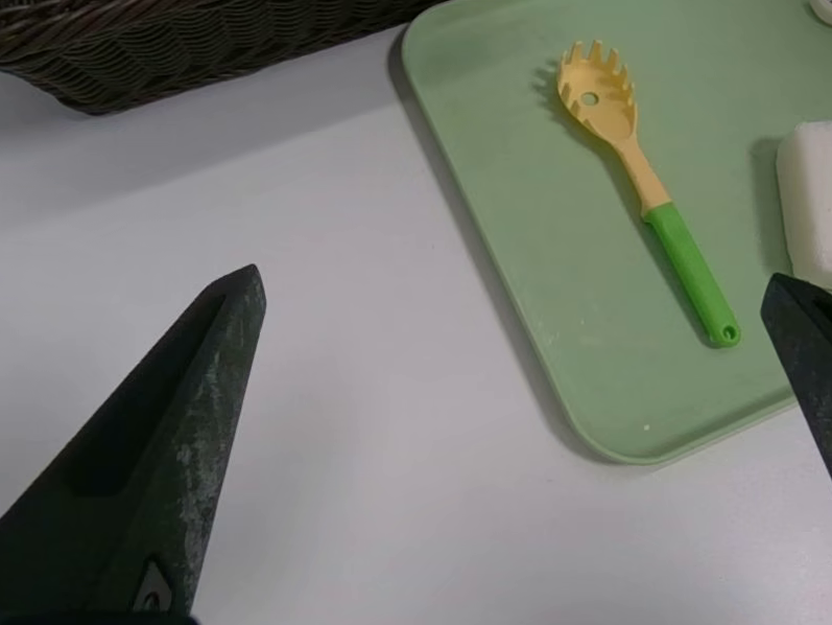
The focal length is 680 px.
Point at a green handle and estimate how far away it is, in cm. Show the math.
Position in the image: (666, 222)
Opposite edges: (657, 207), (732, 346)
Size in the image = sqrt((732 - 657)**2 + (346 - 207)**2) = 158 px
True size ~ 7.5 cm
Distance = focal length * true size / size in the image = 680 * 7.5 / 158 = 32.3 cm
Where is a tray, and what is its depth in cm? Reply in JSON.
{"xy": [745, 70], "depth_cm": 37.6}
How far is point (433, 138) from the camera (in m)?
0.35
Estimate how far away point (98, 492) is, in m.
0.07
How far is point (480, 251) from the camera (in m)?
0.34
